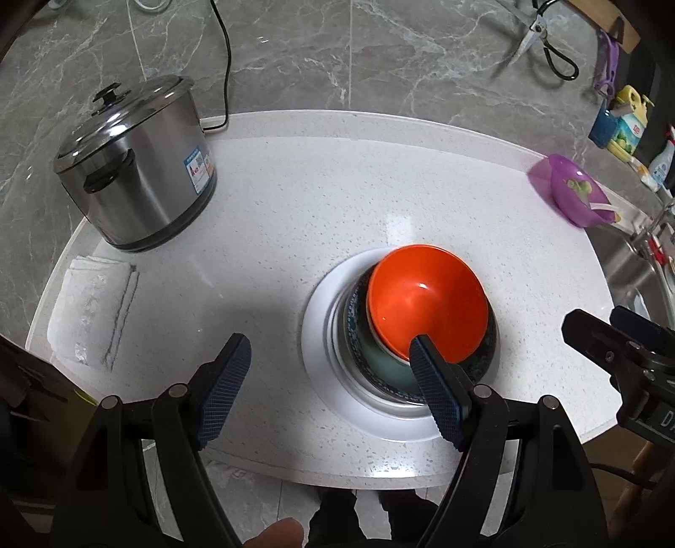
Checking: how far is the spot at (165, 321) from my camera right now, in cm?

It's about 27.3 centimetres away.

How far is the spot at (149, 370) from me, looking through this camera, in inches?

9.4 inches from the camera.

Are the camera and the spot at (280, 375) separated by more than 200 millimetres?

Yes.

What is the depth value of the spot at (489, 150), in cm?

Approximately 42.5 centimetres.

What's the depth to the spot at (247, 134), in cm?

Estimated at 48.5 centimetres.

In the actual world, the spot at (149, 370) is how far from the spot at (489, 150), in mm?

About 690 millimetres.

